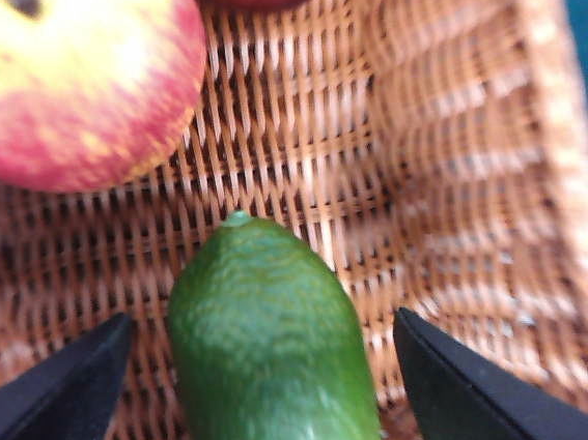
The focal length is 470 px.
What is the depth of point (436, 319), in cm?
16.4
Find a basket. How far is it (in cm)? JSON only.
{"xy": [443, 169], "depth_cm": 14.9}
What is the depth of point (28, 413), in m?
0.079
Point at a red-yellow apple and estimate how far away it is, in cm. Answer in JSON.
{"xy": [49, 65], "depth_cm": 9.3}
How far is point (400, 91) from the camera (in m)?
0.159
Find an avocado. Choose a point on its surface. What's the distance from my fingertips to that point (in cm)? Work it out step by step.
Where the fingertips would meet: at (267, 323), depth ≈ 12.3 cm
Avocado: at (271, 360), depth ≈ 10.8 cm
Forward = object depth - fingertip depth = 10.8 - 12.3 = -1.5 cm
Right of the fingertips ≈ 0.1 cm
Down from the fingertips ≈ 0.5 cm
Total distance = √(forward² + right² + down²) = √((-1.5)² + 0.1² + 0.5²) = 1.6 cm
